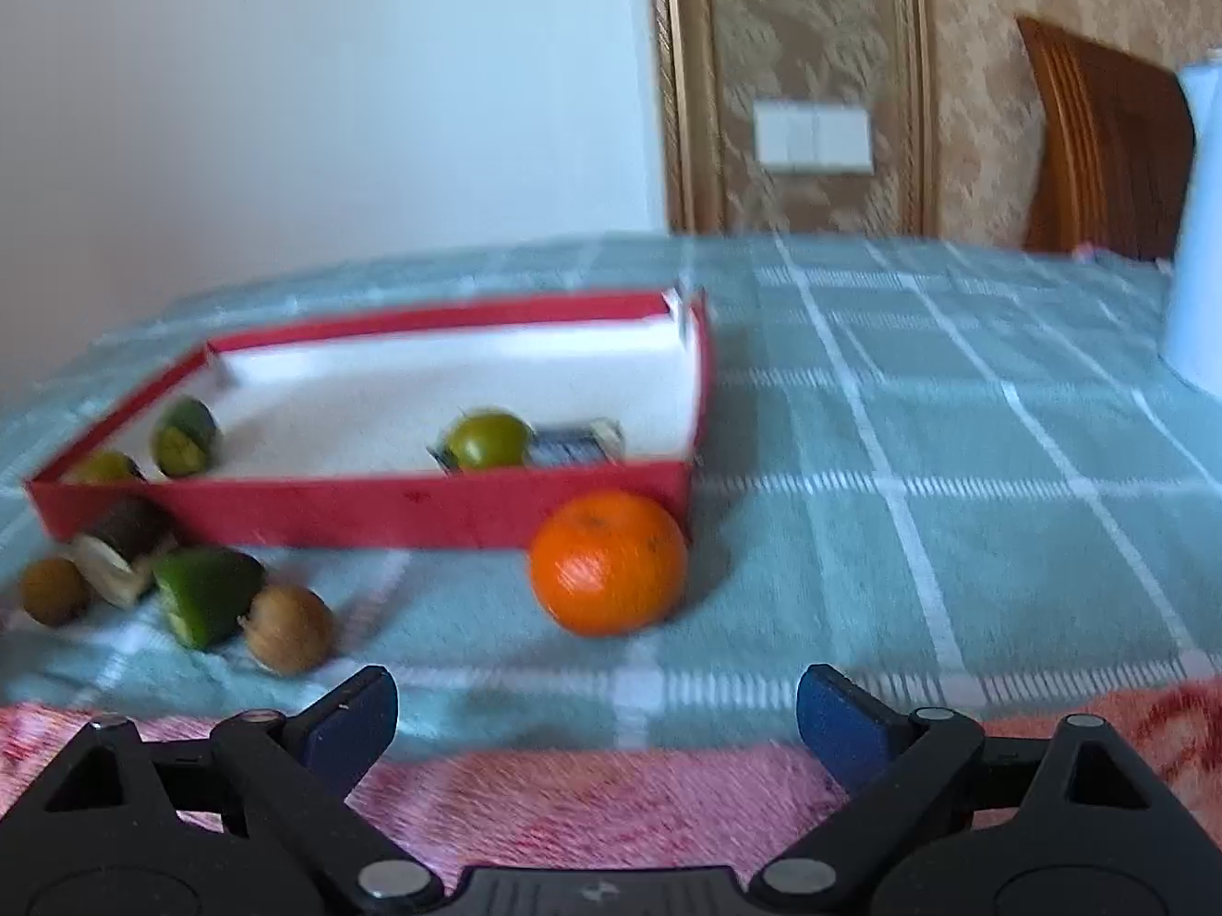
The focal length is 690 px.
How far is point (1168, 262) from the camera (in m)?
0.861
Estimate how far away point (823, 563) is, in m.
0.217
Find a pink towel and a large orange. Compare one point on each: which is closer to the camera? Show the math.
Pink towel: pixel (458, 809), depth ≈ 13.6 cm
Large orange: pixel (607, 563), depth ≈ 18.4 cm
Depths: 13.6 < 18.4
Closer to the camera: pink towel
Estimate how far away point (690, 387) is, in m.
0.329
